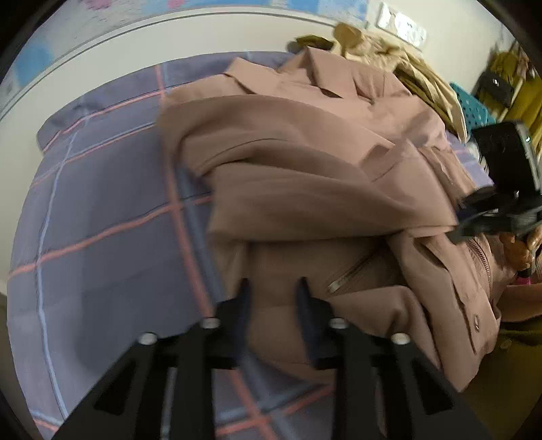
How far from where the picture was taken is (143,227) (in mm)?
140

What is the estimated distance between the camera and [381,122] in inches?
10.25

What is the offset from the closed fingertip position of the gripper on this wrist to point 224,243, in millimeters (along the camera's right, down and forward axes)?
(-30, -28, 4)

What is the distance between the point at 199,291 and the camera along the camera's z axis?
12.5cm

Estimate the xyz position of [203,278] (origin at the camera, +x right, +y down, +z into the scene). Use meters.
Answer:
(-0.045, 0.030, 0.130)

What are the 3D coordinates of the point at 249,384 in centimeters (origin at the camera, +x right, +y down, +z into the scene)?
(-1.3, 9.1, 10.1)

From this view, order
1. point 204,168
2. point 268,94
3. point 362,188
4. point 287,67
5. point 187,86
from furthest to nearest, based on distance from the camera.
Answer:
point 287,67 → point 268,94 → point 187,86 → point 204,168 → point 362,188

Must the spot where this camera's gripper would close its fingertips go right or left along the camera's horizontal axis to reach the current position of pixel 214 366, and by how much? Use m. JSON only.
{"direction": "left", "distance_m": 0.021}

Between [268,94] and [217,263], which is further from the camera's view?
[268,94]

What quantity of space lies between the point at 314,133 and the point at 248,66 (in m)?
0.20

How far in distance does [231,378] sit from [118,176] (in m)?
0.20

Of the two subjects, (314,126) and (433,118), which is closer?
(314,126)

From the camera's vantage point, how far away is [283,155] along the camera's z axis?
0.14 m

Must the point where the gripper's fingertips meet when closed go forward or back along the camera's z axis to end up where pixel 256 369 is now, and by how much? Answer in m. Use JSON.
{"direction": "back", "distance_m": 0.025}

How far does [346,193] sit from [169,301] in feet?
0.42

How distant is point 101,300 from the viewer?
10.7 cm

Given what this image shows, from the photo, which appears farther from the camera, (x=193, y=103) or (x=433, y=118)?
(x=433, y=118)

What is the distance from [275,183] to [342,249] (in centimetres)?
6.0

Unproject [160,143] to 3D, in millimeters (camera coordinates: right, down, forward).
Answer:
(-122, -99, 190)

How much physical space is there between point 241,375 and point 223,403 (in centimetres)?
2.3

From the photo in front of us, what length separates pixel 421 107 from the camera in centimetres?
27.1

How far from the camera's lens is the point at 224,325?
0.08 metres

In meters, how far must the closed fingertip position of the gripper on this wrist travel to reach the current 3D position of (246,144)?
0.10

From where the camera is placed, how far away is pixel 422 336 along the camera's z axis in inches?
3.37

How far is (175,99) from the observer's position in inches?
6.17

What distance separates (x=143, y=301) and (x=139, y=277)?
0.71 inches

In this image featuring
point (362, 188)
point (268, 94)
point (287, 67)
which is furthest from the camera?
point (287, 67)
